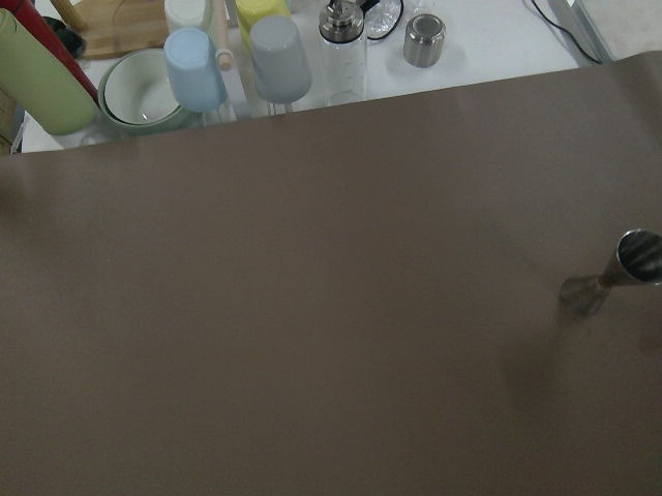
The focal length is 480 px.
3D dist the spot at (73, 355) to the spot at (352, 433): 11.4 inches
depth of the spot at (342, 81): 23.8 inches
depth at the spot at (352, 433): 17.7 inches
